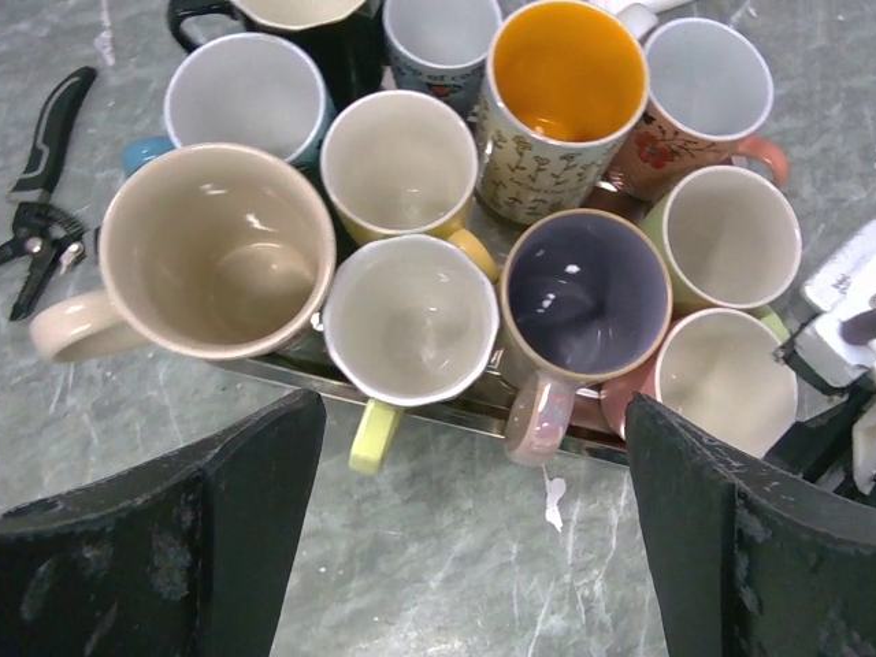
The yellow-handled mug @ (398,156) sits 223 mm from the gripper's fingertips.
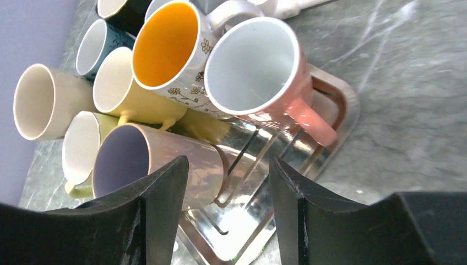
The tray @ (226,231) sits 164 mm from the gripper's fingertips.
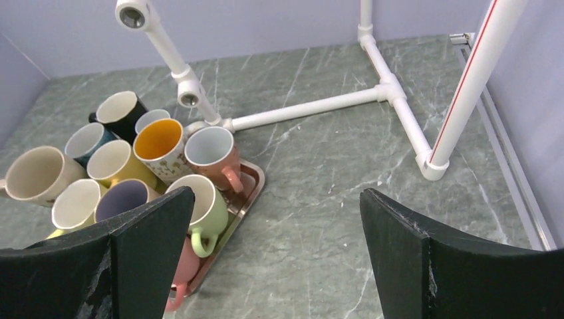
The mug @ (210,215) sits 300 mm from the gripper's fingertips.
